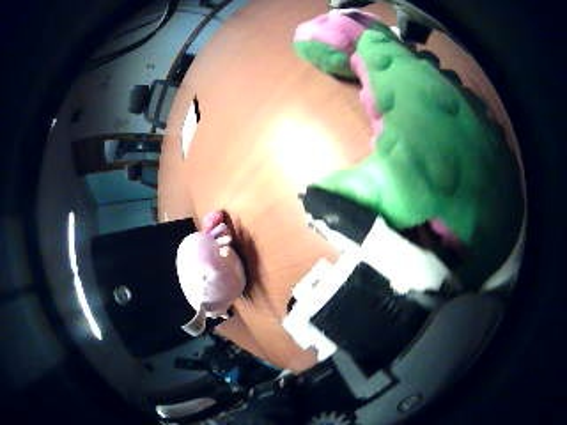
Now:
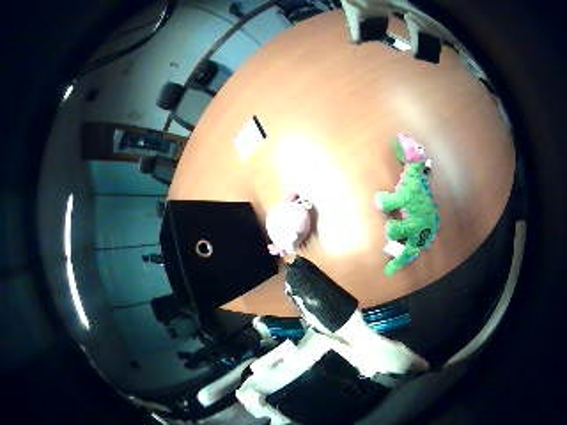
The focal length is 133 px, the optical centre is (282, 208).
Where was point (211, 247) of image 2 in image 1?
[130, 291]
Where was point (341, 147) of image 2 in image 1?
[296, 96]
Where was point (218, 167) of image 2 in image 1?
[173, 169]
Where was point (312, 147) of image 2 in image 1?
[244, 115]
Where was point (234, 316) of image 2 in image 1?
hidden
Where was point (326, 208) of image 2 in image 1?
[272, 248]
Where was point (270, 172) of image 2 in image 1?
[201, 173]
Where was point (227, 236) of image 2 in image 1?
[149, 276]
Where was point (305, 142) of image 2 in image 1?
[236, 109]
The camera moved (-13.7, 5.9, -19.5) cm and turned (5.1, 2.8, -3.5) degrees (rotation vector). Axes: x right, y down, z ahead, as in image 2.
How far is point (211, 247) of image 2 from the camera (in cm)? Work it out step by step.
Match in image 1: (130, 291)
Lens distortion: too large to triangulate
Depth ≈ 29.0 cm
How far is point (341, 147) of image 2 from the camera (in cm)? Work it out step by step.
Match in image 1: (296, 96)
Lens distortion: too large to triangulate
Depth ≈ 31.2 cm
